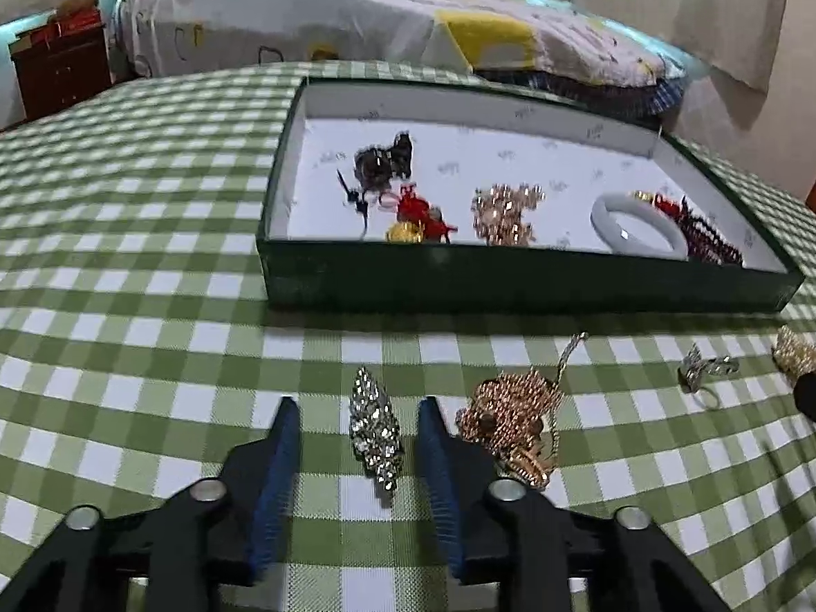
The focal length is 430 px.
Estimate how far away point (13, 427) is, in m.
0.12
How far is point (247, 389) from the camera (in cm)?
14.0
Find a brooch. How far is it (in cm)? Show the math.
Location: (375, 427)
Opposite edges: (350, 440), (400, 432)
Apparent span = √((400 - 350)² + (440 - 432)²) = 51 px
Real span ≈ 1.6 cm
Depth = focal length × real span / apparent span = 430 × 1.6 / 51 = 13.5 cm
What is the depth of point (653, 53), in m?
1.07
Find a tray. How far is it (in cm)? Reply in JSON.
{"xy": [526, 284], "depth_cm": 15.9}
